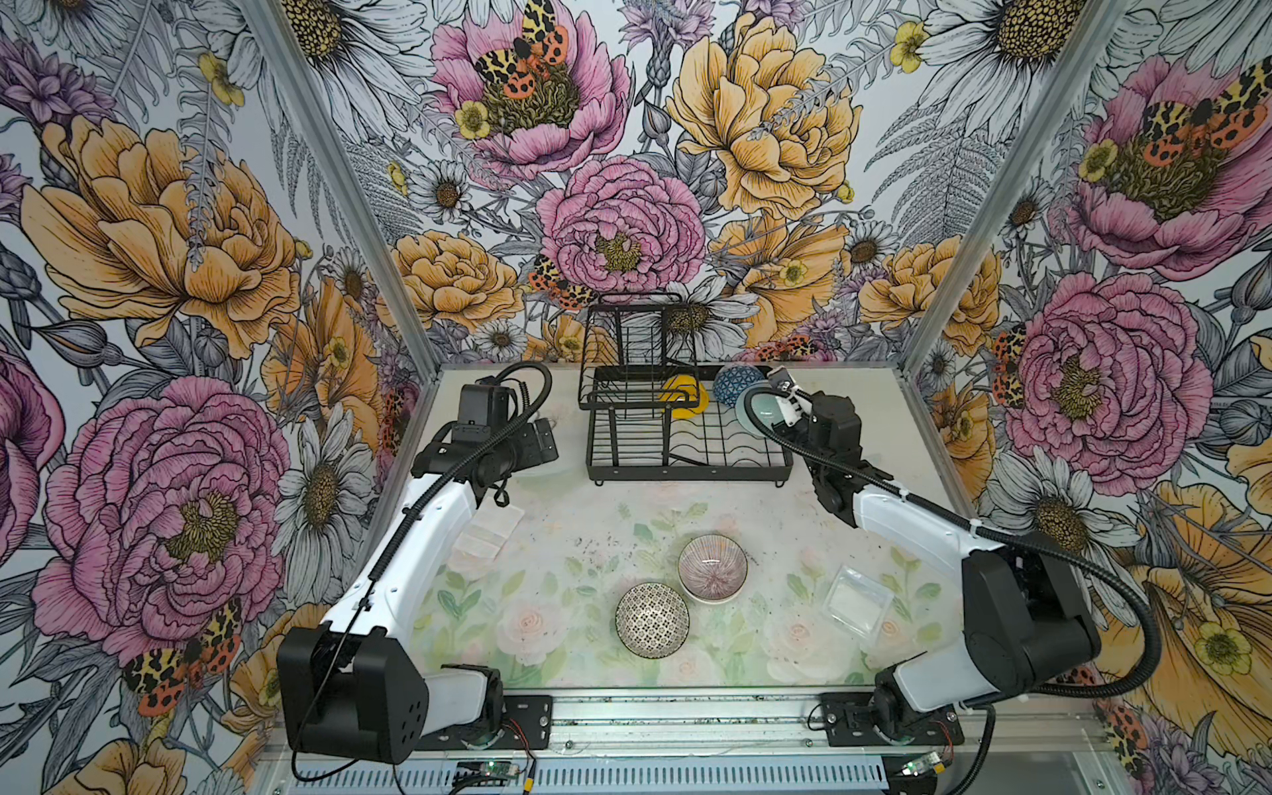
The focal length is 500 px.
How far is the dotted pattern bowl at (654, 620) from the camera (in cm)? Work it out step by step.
Actual span ≈ 12.2 cm
Edge pixels: (627, 648), (681, 593)
Span in pixels = √((681 - 627)² + (648 - 593)²) = 77 px
Distance = focal length × actual span / span in pixels = 500 × 12.2 / 77 = 79.2 cm
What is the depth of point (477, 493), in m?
0.575
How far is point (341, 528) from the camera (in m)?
0.924
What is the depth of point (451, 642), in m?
0.834
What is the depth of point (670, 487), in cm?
102.5
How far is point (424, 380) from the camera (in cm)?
126.2
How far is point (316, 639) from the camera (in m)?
0.405
